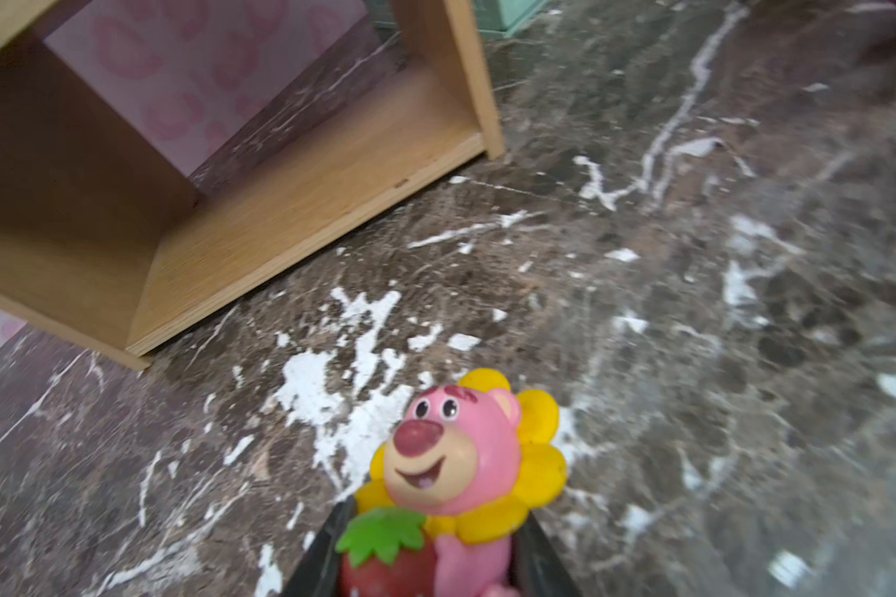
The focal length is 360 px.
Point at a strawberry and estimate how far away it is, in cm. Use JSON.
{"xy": [386, 579], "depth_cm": 6.5}
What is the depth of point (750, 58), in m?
0.199
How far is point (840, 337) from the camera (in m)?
0.123
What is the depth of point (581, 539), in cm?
12.4
